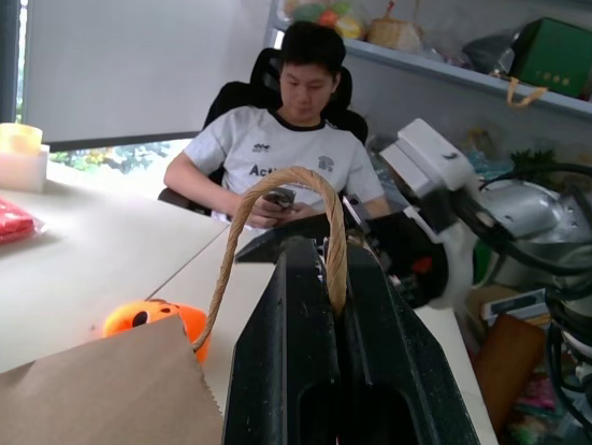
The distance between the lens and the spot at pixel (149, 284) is 49.1 centimeters.
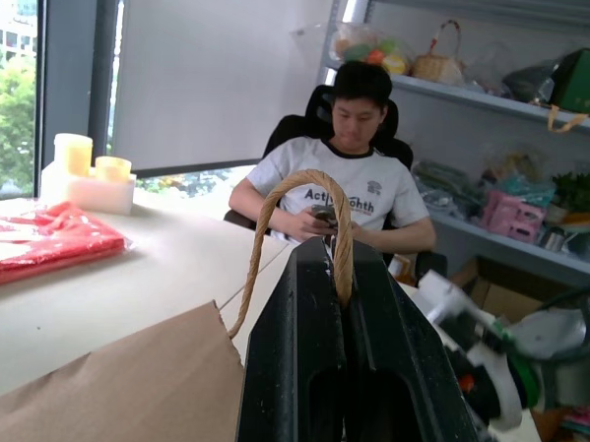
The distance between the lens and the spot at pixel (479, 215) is 145.3 centimeters.
